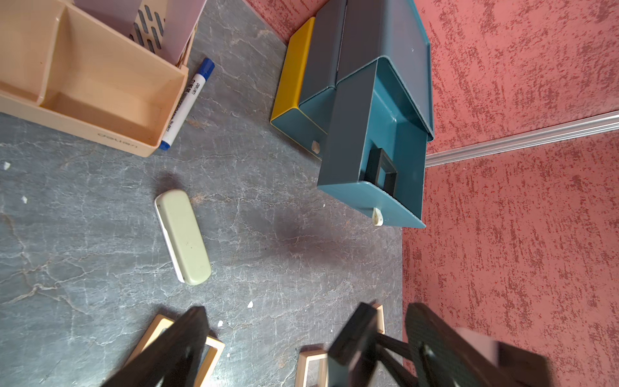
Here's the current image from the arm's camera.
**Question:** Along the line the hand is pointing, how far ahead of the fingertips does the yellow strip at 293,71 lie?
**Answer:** 0.380 m

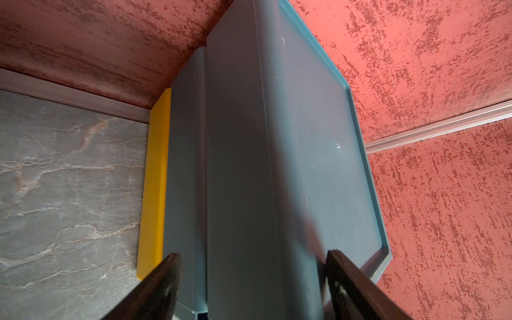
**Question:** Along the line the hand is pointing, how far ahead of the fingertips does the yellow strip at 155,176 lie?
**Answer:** 0.111 m

